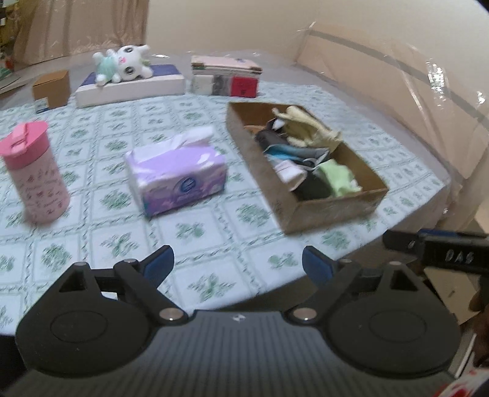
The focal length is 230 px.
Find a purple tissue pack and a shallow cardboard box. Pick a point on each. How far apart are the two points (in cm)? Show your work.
Purple tissue pack: at (178, 177), depth ≈ 29.1 cm
Shallow cardboard box: at (333, 211), depth ≈ 32.2 cm
Gap across the image ≈ 22.7 cm
Depth gap = 32.2 - 29.1 = 3.1 cm
Straight-line distance = √(gap across the image² + depth gap²) = √(22.7² + 3.1²) = 22.9 cm
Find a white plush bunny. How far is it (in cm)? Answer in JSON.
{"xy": [123, 63], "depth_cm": 53.4}
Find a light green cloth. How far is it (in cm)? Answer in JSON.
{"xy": [336, 177], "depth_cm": 36.9}
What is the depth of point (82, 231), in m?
0.265
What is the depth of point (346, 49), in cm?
121.4
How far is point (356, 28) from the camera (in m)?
1.091
